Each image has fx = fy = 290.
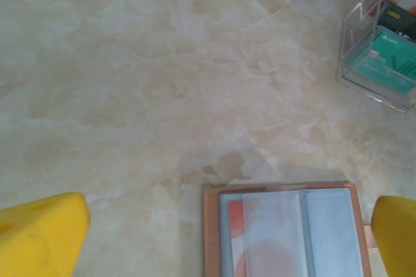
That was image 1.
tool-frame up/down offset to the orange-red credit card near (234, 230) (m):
0.12 down
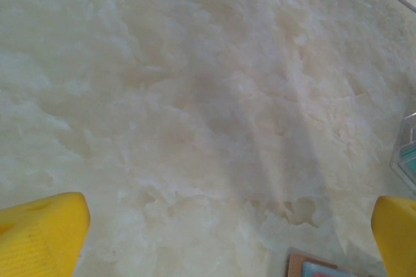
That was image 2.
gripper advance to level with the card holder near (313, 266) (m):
0.09
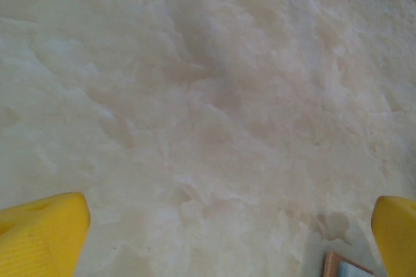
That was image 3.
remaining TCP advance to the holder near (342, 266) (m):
0.09
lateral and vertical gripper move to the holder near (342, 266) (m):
0.10 to the right; 0.16 down
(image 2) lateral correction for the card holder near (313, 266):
right
